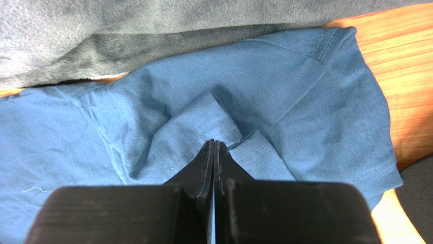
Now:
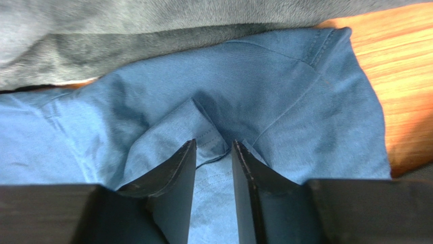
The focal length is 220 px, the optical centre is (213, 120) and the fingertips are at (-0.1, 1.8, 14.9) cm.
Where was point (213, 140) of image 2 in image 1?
[228, 129]
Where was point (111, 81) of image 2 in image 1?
[140, 75]
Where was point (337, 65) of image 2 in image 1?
[344, 61]
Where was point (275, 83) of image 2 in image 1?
[285, 77]
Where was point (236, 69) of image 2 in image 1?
[251, 65]
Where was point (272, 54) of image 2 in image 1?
[283, 51]
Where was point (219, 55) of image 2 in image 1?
[236, 52]
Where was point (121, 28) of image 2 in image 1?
[152, 28]
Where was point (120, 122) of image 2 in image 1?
[147, 111]
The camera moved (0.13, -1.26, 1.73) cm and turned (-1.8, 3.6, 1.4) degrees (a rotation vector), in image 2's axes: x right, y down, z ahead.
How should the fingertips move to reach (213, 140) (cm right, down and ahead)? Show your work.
Match in image 1: (228, 129)
Lens distortion: small
Without the rotation = (228, 129) rotated by (1.8, -3.6, -1.4) degrees = (214, 122)
Shift in y = 122 − 140 = -18 px
Pixels from centre = 122 − 120 = 2 px
Depth = (focal length × move down − pixels from centre × move ahead) ÷ shift = (220 × (-1.26) − 2 × 1.73) ÷ (-18) = (-277.2 − 3.46) ÷ (-18) = -280.66 ÷ (-18) = 15.6 cm
Right of the camera = (x − centre x) × depth ÷ focal length = (213 − 213) × 15.6 ÷ 220 = 0.0 cm
Down from the camera = (y − centre y) × depth ÷ focal length = (140 − 120) × 15.6 ÷ 220 = 1.4 cm
Offset = (right, down, depth) − fingertips = (0.0, 1.4, 15.6) − (-0.1, 1.8, 14.9) = (0.1, -0.4, 0.7) cm
Would closing now pinch that exact spot? maybe
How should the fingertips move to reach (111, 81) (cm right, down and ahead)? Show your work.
Match in image 1: (140, 75)
Lens distortion: small
Without the rotation = (140, 75) rotated by (1.8, -3.6, -1.4) degrees = (123, 69)
Shift in x = 123 − 111 = 12 px
Pixels from centre = 123 − 213 = -90 px
Depth = (focal length × move right − pixels from centre × move ahead) ÷ shift = (220 × 0.13 − (-90) × 1.73) ÷ 12 = (28.6 − (-155.7)) ÷ 12 = 184.3 ÷ 12 = 15.4 cm
Right of the camera ≈ -7.3 cm
Down from the camera ≈ -2.7 cm
Offset = (right, down, depth) − fingertips = (-7.3, -2.7, 15.4) − (-0.1, 1.8, 14.9) = (-7.2, -4.5, 0.5) cm
Would closing now pinch that exact spot? no
